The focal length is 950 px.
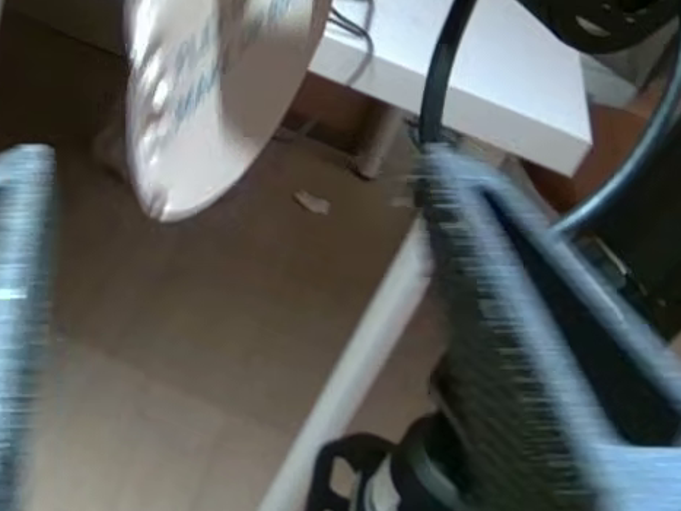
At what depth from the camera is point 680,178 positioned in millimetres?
534

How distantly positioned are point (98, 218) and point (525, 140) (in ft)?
3.31

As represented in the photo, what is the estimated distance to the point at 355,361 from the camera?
3.252 ft

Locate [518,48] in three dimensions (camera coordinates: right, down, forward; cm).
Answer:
(14.6, -17.6, 84.3)

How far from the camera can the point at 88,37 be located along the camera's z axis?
1984 mm

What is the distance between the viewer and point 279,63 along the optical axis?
220 millimetres

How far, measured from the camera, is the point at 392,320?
94.5 centimetres

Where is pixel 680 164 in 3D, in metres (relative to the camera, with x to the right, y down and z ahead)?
(0.172, -0.048, 0.533)

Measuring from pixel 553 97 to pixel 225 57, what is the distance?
630 millimetres

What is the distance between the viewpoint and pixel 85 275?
1480 millimetres

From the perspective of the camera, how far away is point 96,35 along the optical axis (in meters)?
1.98

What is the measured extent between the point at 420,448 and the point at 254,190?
130.1 cm

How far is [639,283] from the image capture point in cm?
54.9

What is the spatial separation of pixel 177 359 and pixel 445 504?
35.67 inches

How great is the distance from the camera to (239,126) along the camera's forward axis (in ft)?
0.68

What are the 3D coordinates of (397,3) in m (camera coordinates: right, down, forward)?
(0.045, -0.214, 0.825)
